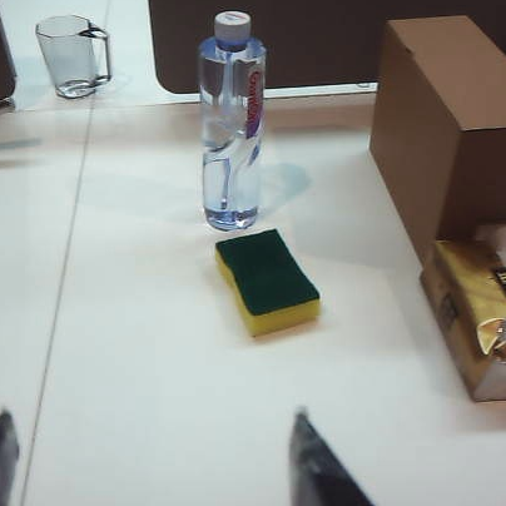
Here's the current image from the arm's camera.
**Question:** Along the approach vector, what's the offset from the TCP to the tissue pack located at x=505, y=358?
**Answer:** 264 mm

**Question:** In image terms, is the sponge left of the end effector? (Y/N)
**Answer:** N

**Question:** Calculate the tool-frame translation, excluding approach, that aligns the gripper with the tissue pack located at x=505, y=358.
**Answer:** right 235 mm, down 234 mm

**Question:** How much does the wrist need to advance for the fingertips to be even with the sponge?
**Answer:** 352 mm

